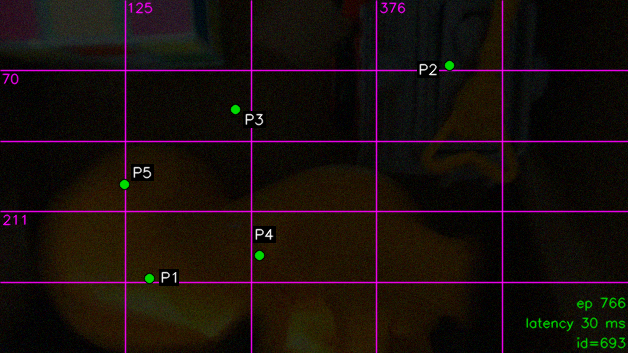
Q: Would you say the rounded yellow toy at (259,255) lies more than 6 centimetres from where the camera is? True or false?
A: true
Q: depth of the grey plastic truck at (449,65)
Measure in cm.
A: ~10.4 centimetres
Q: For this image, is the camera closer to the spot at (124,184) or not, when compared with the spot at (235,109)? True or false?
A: true
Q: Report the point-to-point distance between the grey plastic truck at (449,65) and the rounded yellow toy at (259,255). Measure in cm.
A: ~7.1 centimetres
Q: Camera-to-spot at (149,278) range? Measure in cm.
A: ~11.7 centimetres
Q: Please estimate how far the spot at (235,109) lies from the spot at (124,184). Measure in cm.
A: ~5.6 centimetres
